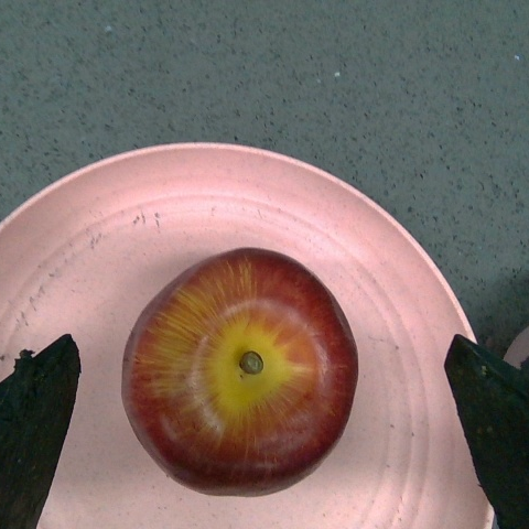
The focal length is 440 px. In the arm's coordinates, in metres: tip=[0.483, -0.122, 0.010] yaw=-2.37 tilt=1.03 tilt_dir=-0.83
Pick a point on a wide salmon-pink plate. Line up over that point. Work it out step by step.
Wide salmon-pink plate: at (76, 261)
Going straight down, the gripper lands at: (247, 378)
Error right in the image ≈ -0.068 m
Error up in the image ≈ 0.065 m
Image right, in the arm's axes = (cos(yaw), sin(yaw)) = (cos(-2.37), sin(-2.37)) = (-0.717, -0.697)
Image up, in the arm's axes = (-sin(yaw), cos(yaw)) = (0.697, -0.717)
Move = error right * image right + error up * image up = -0.068 * (-0.717, -0.697) + 0.065 * (0.697, -0.717) = (0.094, 0.001) m
Goal = tip + move = (0.483, -0.122) + (0.094, 0.001) = (0.577, -0.121) m
Length of the move = sqrt(0.094^2 + 0.001^2) = 0.094 m
Lined up before the move (within 0.02 m)? 0.094 >= 0.02, so no
